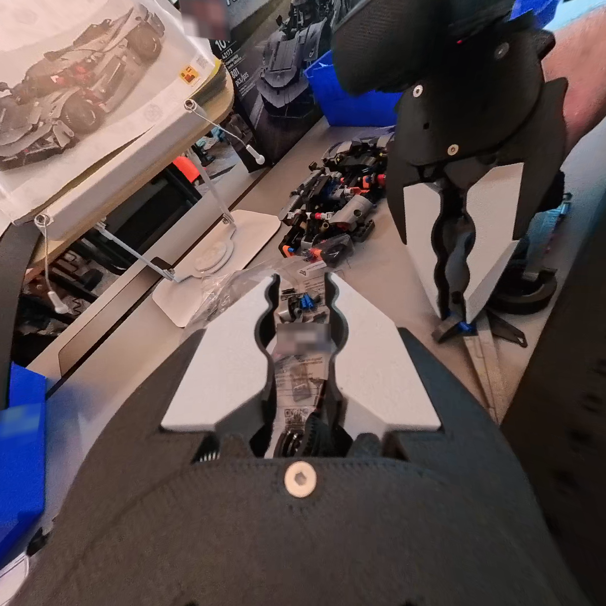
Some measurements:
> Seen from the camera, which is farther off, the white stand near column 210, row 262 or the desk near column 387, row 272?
white stand
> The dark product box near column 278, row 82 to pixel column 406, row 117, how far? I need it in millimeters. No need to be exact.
474
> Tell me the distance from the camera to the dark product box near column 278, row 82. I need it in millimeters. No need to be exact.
498
